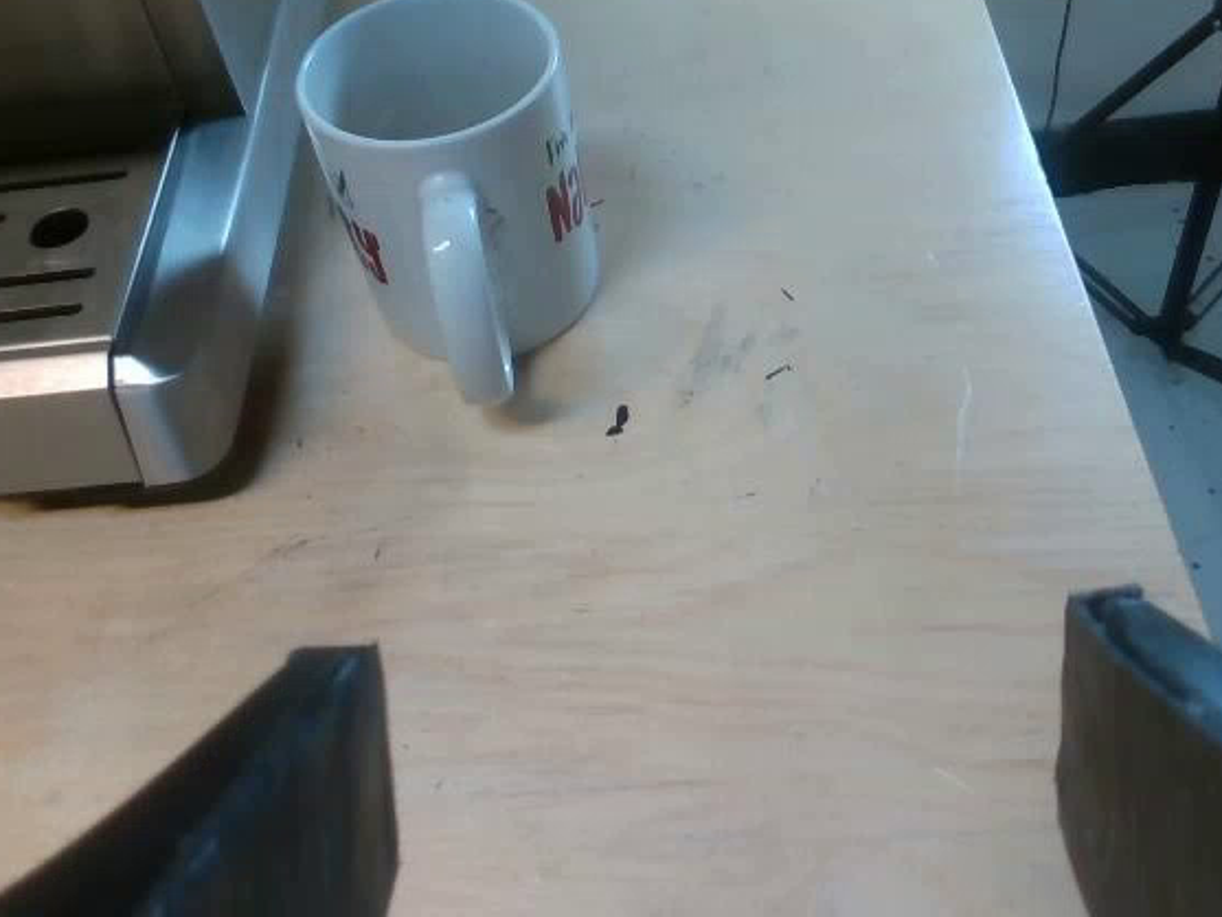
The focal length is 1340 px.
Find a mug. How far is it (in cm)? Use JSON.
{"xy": [428, 93], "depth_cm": 45.6}
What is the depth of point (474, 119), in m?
0.464
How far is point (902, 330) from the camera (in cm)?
45.5
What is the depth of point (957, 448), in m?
0.421
